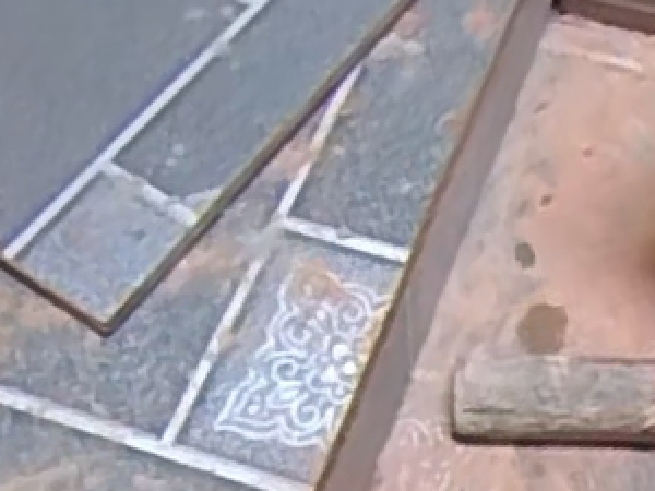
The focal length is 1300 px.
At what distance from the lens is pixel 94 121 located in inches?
21.47

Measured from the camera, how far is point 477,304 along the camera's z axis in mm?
585

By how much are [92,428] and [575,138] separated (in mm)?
276

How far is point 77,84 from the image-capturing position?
1.826 ft

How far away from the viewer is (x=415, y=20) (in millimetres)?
569

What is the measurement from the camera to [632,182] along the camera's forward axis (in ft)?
2.00

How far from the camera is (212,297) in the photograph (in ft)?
1.66

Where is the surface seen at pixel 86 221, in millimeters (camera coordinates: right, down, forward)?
(-92, -10, 516)

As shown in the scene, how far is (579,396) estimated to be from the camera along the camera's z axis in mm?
532

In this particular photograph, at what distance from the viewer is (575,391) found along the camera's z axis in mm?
533

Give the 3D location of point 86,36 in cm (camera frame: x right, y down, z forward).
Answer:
(-10.4, -9.1, 56.9)

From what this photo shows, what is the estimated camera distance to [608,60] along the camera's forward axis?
0.65m

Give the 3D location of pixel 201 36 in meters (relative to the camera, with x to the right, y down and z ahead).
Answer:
(-0.053, -0.090, 0.558)

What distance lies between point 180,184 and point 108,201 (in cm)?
2.8
